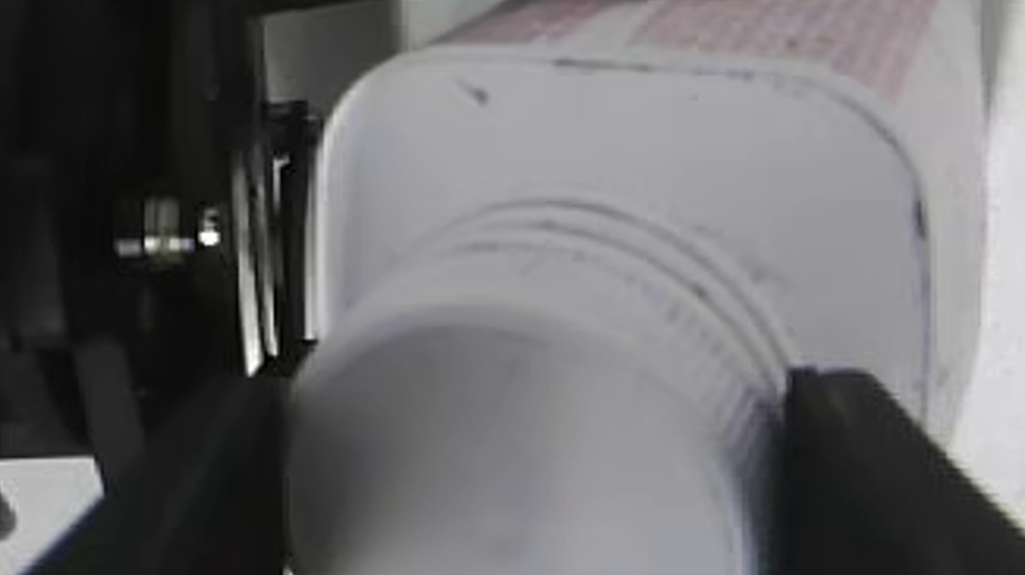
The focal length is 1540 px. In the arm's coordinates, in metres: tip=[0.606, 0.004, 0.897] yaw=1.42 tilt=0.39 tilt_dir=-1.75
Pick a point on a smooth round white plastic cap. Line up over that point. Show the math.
Smooth round white plastic cap: pixel (523, 545)
Where the gripper would land: (539, 492)
Gap right in the picture ≈ 0.000 m
Gap up in the picture ≈ -0.001 m
Picture right, in the arm's axes = (cos(yaw), sin(yaw)) = (cos(1.42), sin(1.42)) = (0.150, 0.989)
Picture up, in the arm's axes = (-sin(yaw), cos(yaw)) = (-0.989, 0.150)
Move = gap right × picture right + gap up × picture up = 0.000 × (0.150, 0.989) + (-0.001) × (-0.989, 0.150) = (0.001, 0.000) m
New position = tip + move = (0.606, 0.004) + (0.001, 0.000) = (0.607, 0.004) m
Distance to move = √(0.001² + 0.000²) = 0.001 m
Lined up to begin with (within 0.02 m)? 0.001 < 0.02, so yes
